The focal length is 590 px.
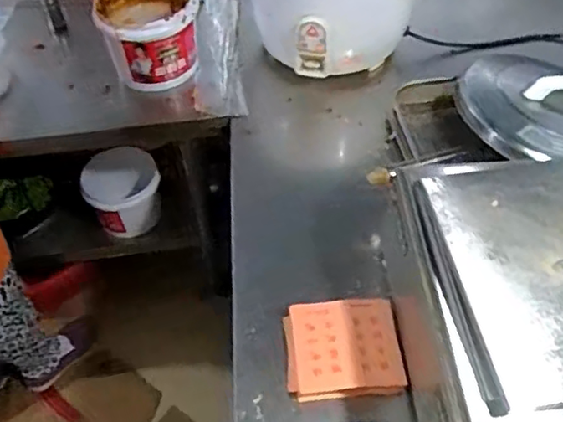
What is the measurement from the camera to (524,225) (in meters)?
0.642

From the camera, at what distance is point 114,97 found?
1.006m

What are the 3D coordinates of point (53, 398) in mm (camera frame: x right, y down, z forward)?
(-539, 444, 1396)

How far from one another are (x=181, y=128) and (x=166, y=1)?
9.32 inches

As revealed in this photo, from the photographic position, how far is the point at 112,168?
1.316 metres

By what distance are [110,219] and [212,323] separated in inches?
15.87

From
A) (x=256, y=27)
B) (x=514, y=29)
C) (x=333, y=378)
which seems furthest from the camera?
(x=514, y=29)

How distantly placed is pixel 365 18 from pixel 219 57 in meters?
0.292

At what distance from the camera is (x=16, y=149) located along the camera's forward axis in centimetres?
98.9

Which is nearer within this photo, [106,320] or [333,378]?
[333,378]

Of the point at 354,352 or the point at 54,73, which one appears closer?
the point at 354,352

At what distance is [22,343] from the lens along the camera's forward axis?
119.3 cm

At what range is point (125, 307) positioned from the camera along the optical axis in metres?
1.486

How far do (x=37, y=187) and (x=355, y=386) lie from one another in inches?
29.81

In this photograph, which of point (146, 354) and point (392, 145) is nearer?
point (392, 145)

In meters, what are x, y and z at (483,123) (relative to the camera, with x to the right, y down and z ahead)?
(0.326, -0.141, 0.955)

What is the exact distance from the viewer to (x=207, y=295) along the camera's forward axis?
1541 millimetres

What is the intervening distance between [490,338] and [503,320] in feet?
0.074

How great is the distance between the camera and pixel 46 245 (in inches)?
52.64

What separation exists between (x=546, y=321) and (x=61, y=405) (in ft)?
3.876

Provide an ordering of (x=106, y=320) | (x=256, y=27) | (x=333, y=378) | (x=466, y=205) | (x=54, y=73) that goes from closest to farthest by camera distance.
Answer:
(x=466, y=205) → (x=333, y=378) → (x=54, y=73) → (x=256, y=27) → (x=106, y=320)

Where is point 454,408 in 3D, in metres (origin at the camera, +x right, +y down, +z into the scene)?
(0.167, 0.190, 0.586)

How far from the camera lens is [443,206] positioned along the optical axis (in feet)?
2.160
